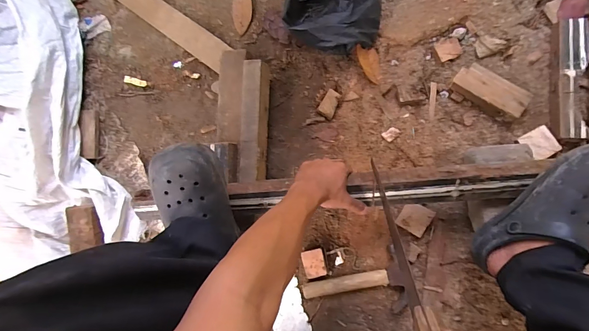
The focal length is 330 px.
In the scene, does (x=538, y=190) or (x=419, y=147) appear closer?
(x=538, y=190)

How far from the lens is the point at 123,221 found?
69.5 centimetres

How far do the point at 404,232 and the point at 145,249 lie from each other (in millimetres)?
492

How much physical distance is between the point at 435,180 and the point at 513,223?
0.429ft

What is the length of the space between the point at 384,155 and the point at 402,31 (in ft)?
0.904

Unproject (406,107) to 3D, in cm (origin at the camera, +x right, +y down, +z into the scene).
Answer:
(24.1, -12.5, 70.9)

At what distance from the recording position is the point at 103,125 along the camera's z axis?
0.738 meters

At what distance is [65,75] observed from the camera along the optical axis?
713 millimetres

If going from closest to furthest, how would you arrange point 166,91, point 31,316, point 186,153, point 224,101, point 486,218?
point 31,316 < point 186,153 < point 486,218 < point 224,101 < point 166,91

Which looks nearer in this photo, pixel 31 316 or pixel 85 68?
pixel 31 316

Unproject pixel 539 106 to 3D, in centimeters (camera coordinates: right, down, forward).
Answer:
(49.2, -11.8, 66.3)

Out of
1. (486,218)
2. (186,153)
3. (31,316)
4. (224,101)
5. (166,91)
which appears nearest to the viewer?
(31,316)

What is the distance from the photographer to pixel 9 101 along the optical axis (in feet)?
2.400

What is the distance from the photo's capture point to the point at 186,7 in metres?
0.761

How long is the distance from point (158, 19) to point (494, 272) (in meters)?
0.851

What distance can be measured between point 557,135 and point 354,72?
0.415m

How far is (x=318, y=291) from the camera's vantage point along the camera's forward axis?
0.662 metres

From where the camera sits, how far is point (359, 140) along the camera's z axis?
2.318ft

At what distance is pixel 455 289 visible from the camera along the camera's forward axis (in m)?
0.655

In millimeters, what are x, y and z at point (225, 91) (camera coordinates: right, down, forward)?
(-144, -154, 688)

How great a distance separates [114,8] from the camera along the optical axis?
0.777m

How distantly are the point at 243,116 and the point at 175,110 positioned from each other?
19.5cm

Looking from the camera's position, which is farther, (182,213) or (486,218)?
(486,218)
